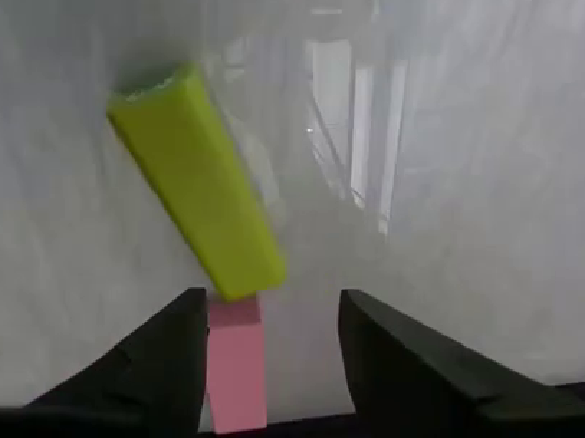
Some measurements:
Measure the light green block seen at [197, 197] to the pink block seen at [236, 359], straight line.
It comes to 7.0 centimeters.

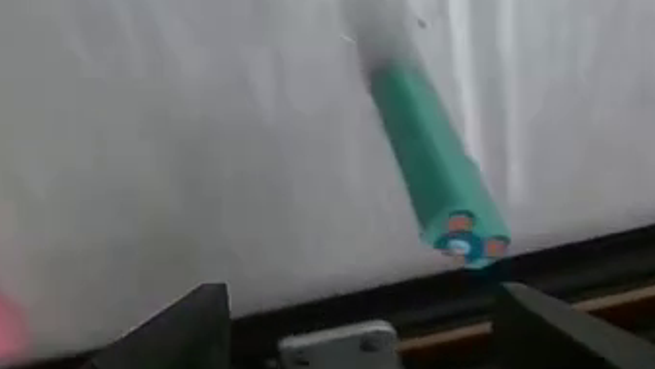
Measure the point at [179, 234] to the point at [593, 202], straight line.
It comes to 17.7 centimeters.

